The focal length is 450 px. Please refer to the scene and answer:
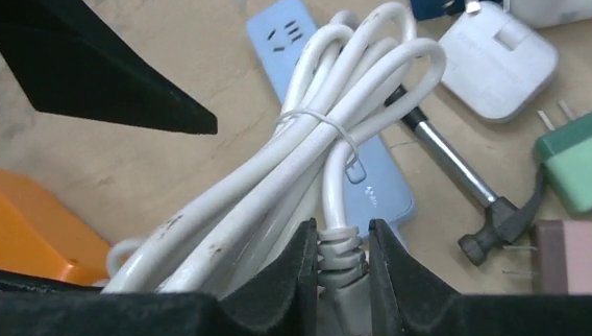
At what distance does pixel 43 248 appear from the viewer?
28.7 centimetres

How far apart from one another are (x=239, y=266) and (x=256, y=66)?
223 millimetres

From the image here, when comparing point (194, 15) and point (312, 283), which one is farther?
point (194, 15)

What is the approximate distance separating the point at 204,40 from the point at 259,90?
70 mm

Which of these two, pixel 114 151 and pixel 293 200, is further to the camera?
pixel 114 151

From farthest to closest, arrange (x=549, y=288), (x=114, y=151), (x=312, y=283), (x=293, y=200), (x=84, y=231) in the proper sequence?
(x=114, y=151) → (x=84, y=231) → (x=549, y=288) → (x=293, y=200) → (x=312, y=283)

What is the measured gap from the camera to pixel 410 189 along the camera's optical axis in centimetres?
27.2

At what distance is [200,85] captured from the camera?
0.350 m

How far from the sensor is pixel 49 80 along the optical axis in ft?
0.601

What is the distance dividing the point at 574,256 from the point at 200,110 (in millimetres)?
188

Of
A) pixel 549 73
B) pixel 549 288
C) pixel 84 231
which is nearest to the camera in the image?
pixel 549 288

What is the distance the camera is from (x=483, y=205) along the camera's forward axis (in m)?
0.245

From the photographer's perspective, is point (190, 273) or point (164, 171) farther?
point (164, 171)

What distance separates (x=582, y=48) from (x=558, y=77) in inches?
0.97

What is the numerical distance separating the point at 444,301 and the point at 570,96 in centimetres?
23.1

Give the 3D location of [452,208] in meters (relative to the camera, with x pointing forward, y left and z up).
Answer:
(0.260, -0.093, -0.024)

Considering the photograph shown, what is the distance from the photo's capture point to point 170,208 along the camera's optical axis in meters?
0.330

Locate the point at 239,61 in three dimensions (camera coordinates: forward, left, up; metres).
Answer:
(0.344, 0.042, 0.080)

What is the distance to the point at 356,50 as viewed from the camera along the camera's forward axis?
0.521ft

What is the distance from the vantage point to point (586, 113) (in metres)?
0.245

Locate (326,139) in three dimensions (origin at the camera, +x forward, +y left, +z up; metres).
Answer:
(0.148, -0.010, 0.009)

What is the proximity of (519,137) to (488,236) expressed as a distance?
66 mm

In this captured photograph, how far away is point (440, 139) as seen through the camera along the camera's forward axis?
26.2 cm
